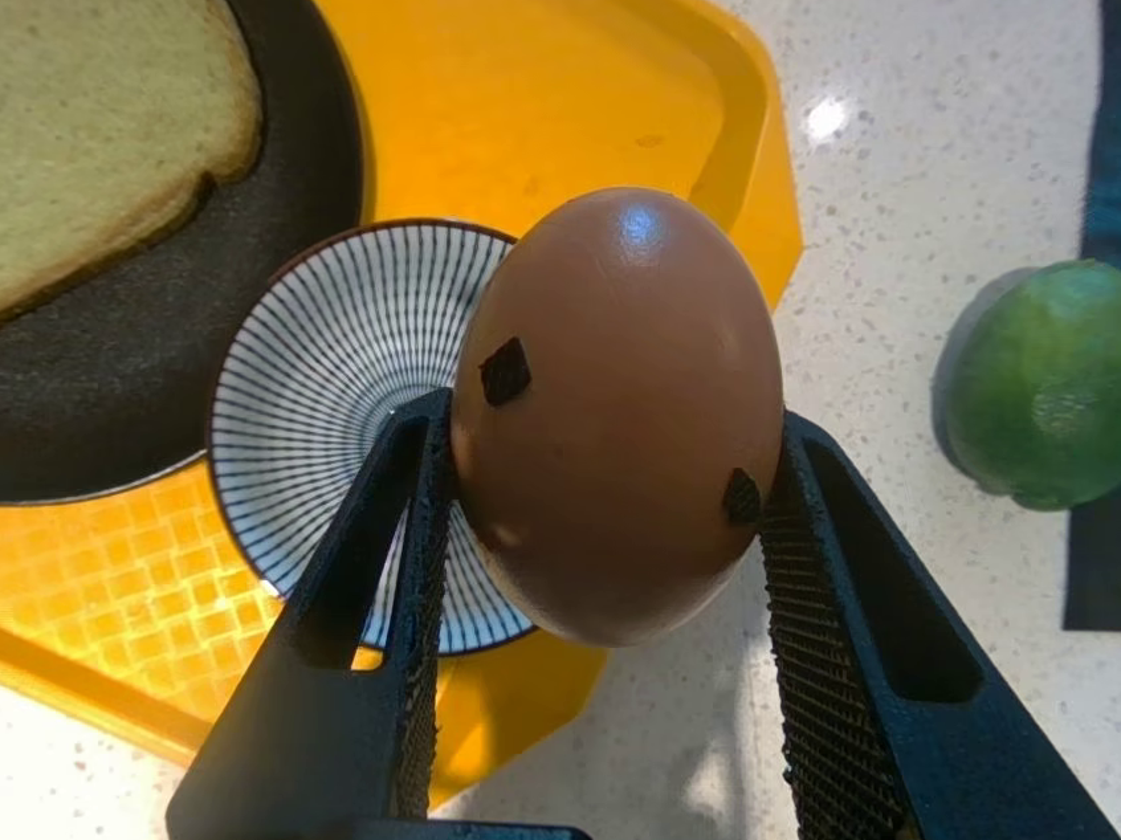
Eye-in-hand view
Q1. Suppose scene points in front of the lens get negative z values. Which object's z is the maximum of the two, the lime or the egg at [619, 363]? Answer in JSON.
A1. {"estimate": "the egg"}

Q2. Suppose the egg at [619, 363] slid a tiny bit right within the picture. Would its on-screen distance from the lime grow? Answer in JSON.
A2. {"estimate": "no"}

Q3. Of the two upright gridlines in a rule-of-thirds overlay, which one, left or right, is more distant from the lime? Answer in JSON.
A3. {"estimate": "left"}

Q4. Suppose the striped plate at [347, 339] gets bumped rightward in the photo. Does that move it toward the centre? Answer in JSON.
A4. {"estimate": "yes"}

